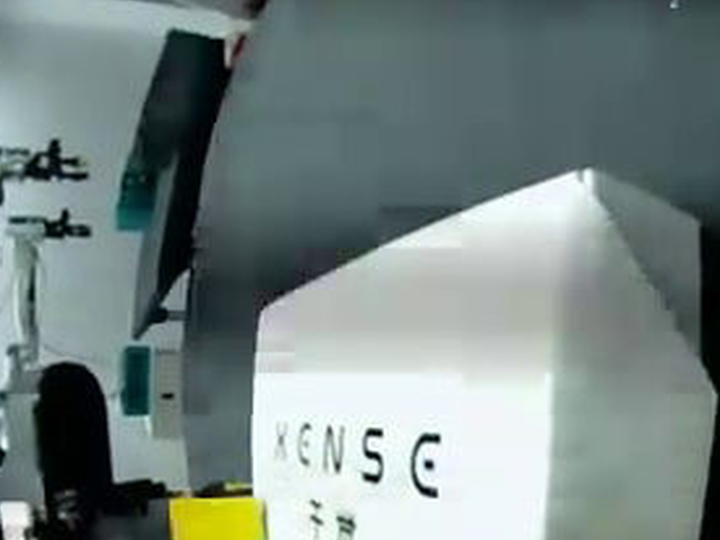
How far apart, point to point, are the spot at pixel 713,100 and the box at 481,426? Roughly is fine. Approx. 102 mm
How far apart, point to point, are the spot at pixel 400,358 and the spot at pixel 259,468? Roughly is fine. Approx. 125 mm
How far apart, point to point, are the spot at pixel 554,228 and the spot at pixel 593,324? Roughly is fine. Approx. 20 mm
